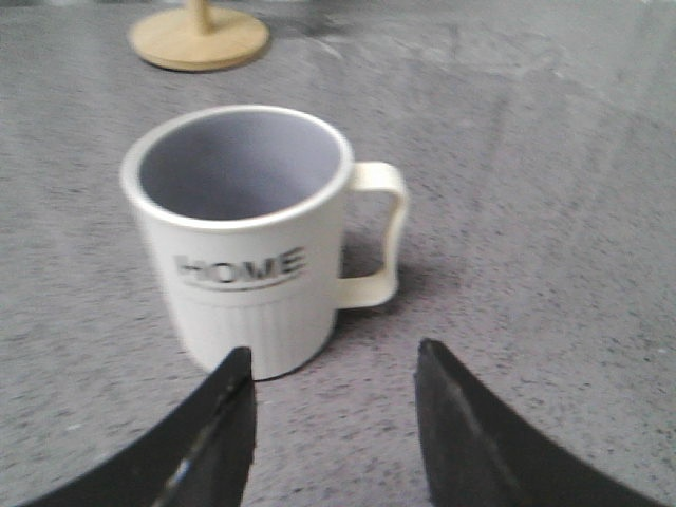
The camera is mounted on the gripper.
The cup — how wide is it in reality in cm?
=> 10.3 cm or so.
